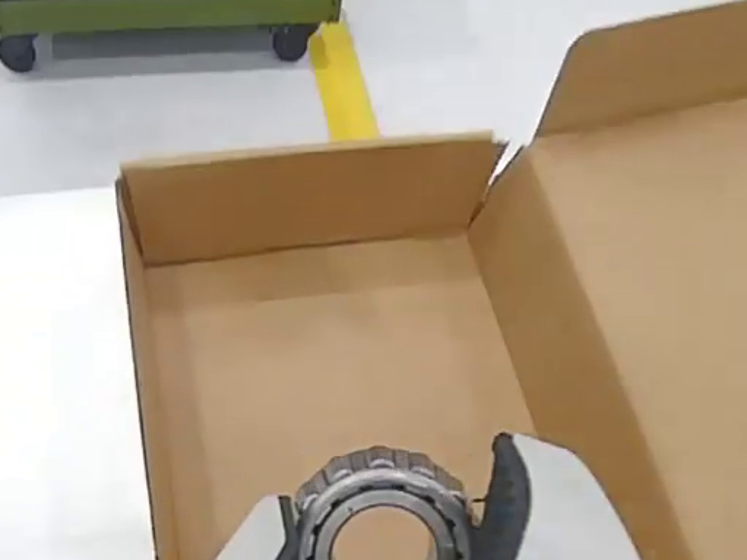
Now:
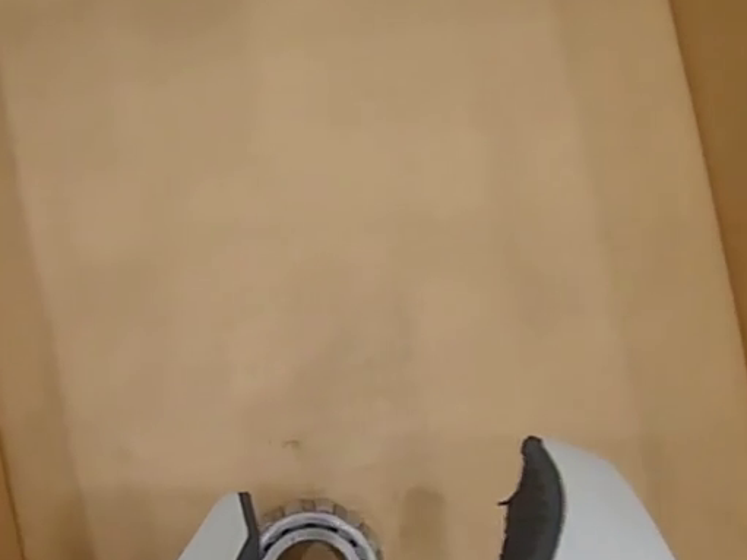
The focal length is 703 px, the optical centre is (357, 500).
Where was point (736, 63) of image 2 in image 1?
[533, 361]
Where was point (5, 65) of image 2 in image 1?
[189, 358]
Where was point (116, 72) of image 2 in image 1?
[243, 363]
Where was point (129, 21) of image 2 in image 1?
[250, 342]
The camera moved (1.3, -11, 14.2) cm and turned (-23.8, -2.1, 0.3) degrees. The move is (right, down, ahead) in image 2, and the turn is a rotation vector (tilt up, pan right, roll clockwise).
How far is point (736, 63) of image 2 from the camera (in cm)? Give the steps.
Match in image 1: (533, 361)
Lens distortion: too large to triangulate
Depth ≈ 16.3 cm
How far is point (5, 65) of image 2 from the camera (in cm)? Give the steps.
Match in image 1: (189, 358)
Lens distortion: too large to triangulate
Depth ≈ 17.6 cm
